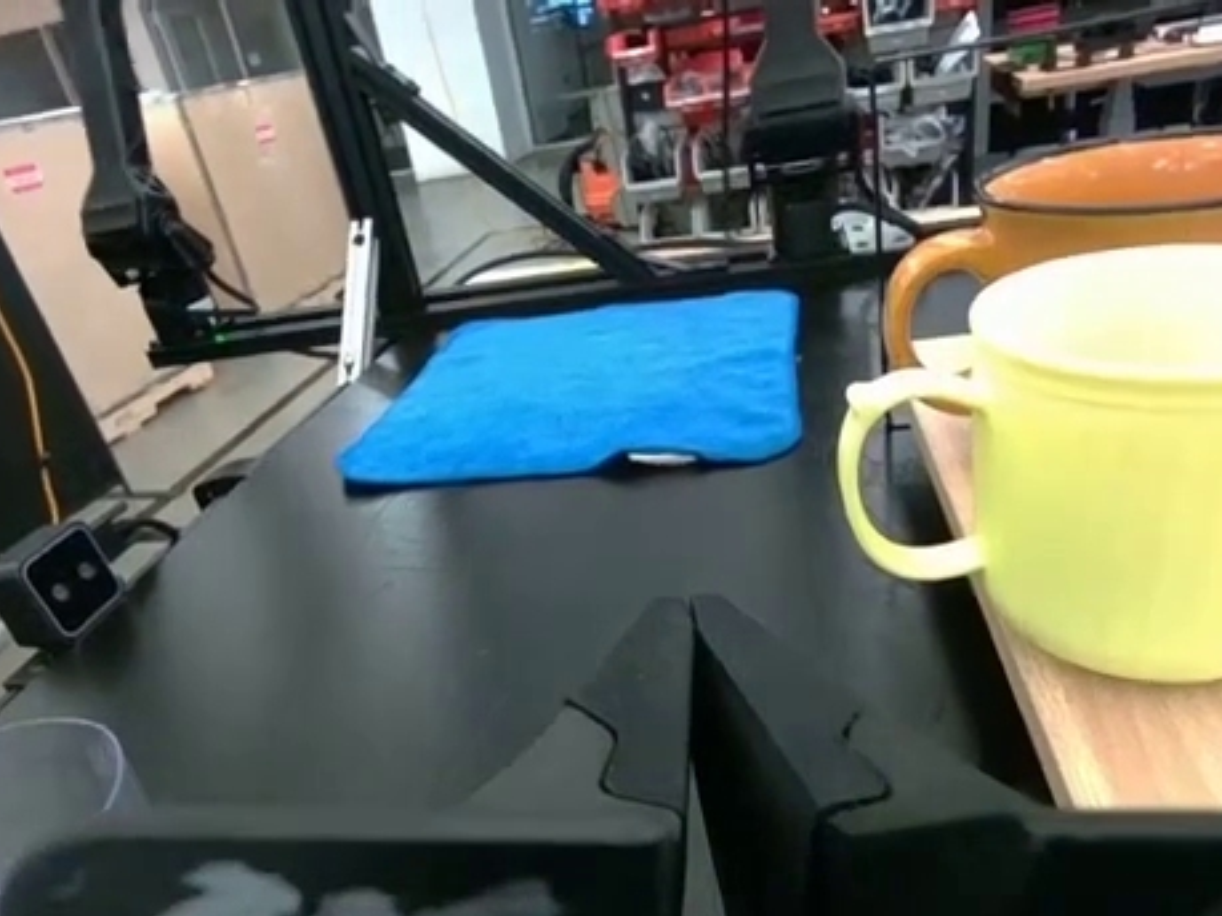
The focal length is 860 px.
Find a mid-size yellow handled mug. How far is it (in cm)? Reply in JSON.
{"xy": [1178, 387], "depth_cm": 17.7}
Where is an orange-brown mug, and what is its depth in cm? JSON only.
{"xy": [1055, 214], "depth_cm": 26.6}
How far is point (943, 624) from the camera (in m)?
0.314
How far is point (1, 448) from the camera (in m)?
2.432
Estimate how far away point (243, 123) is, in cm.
375.9
